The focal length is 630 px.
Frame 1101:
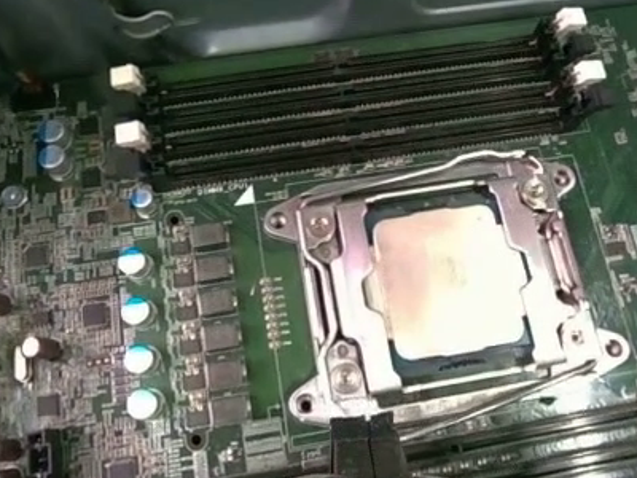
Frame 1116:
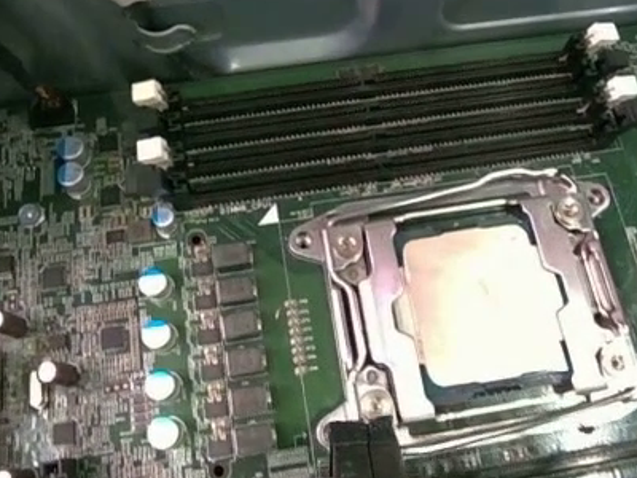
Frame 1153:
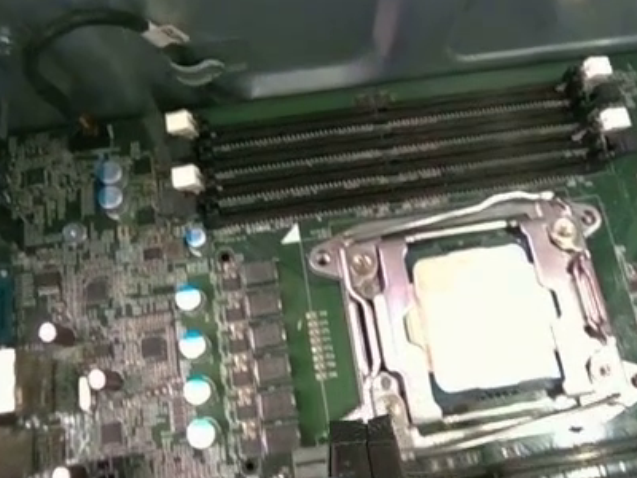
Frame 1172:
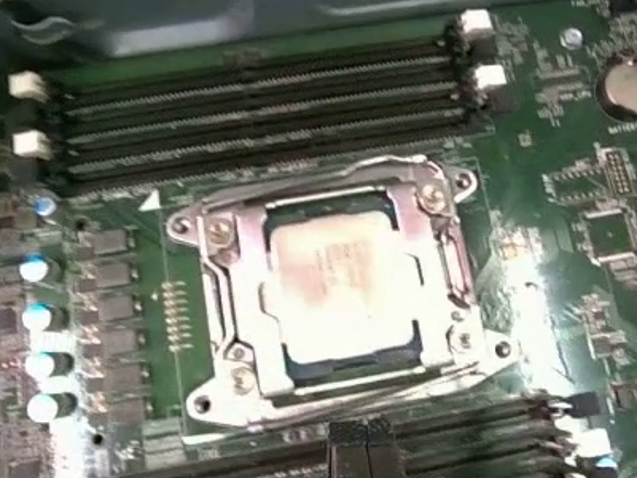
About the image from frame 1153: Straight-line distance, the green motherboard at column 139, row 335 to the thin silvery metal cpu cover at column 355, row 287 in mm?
Around 71 mm.

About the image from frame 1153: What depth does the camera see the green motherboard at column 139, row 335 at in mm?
Around 206 mm.

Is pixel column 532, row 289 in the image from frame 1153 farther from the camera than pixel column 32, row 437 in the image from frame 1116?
Yes.

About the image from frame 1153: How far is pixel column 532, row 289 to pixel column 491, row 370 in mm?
Around 30 mm.

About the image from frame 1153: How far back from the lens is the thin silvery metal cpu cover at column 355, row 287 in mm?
Around 207 mm.

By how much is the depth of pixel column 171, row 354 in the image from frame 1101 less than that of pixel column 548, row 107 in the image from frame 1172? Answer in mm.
29 mm.

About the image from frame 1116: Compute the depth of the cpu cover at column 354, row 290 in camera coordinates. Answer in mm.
Around 185 mm.

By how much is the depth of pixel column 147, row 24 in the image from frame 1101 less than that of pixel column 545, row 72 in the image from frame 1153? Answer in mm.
39 mm.

